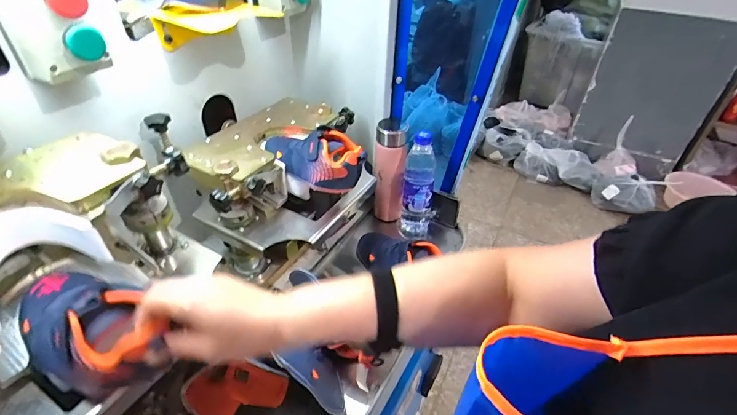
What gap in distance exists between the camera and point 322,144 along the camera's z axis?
0.593 meters

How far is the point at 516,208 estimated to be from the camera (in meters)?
2.170

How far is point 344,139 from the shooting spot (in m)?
0.627

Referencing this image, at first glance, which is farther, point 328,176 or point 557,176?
point 557,176

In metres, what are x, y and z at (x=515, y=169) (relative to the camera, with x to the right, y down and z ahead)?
(0.963, -0.250, 2.487)

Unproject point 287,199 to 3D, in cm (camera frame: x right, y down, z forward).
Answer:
(-14.0, -1.4, 66.5)

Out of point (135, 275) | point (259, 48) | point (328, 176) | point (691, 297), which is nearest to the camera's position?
point (691, 297)

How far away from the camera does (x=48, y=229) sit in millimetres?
397

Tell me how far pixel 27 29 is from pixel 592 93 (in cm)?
253.6

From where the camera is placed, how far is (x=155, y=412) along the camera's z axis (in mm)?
523

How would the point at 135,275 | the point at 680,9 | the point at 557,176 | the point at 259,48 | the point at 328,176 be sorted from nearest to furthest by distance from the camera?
the point at 135,275
the point at 328,176
the point at 259,48
the point at 680,9
the point at 557,176

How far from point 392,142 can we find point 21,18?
1.736ft

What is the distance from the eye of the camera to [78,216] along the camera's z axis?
0.386 meters

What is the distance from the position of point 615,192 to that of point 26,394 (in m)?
2.434

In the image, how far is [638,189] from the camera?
208.4 cm

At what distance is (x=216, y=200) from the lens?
0.549 m

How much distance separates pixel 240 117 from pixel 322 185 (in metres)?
0.306

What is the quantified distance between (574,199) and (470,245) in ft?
2.626

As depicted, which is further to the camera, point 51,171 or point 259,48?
point 259,48

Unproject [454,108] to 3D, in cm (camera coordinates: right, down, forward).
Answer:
(63.1, -72.7, 278.8)

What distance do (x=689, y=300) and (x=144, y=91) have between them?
2.248ft

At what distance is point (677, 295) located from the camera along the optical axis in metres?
0.220

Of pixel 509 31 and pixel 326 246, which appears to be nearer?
pixel 509 31
